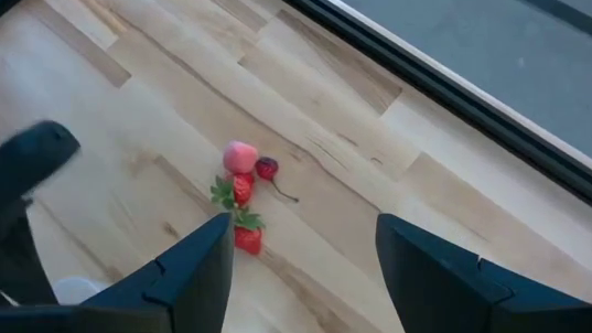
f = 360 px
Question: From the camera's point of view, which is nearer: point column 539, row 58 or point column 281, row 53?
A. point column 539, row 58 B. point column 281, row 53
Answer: B

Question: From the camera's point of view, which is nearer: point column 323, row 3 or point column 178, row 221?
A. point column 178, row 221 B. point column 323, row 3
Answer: A

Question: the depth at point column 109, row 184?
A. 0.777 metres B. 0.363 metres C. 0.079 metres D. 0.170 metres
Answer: B

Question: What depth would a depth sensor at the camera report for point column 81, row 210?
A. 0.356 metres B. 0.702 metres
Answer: A

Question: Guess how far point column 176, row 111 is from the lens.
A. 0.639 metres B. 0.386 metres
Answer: B

